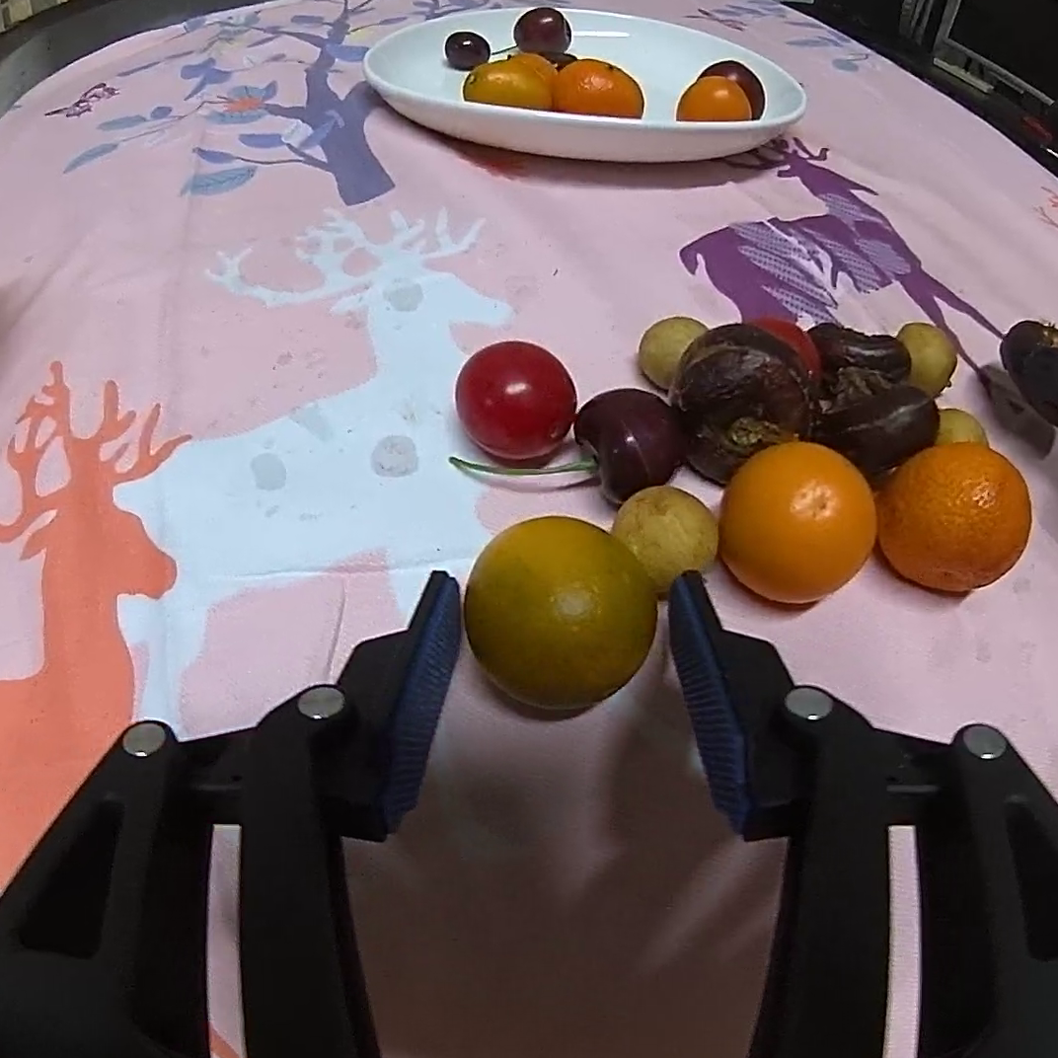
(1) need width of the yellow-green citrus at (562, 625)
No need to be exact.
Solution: About 0.04 m across.
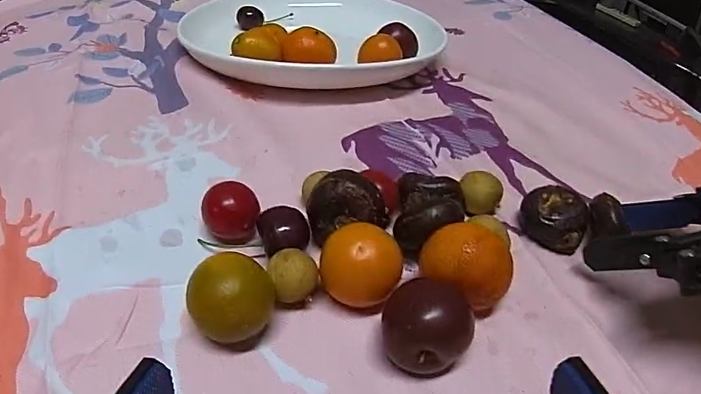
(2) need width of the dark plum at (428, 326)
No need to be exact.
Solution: About 0.04 m across.
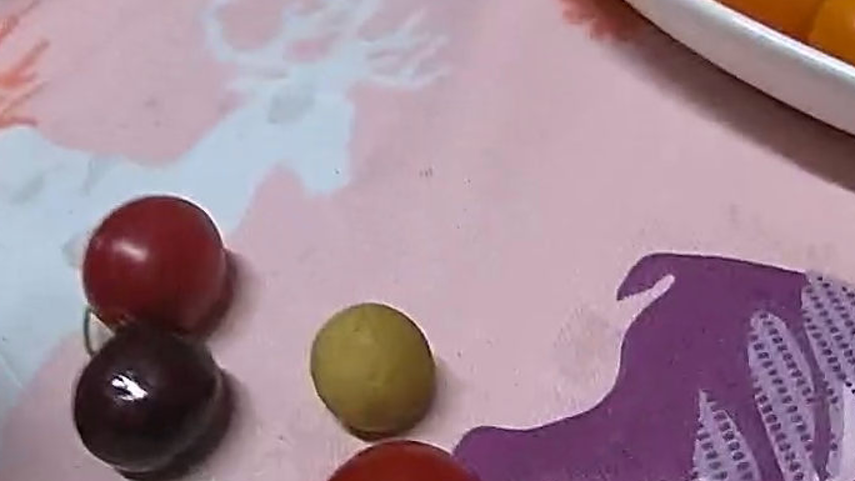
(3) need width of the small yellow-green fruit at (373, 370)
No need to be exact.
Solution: About 0.02 m across.
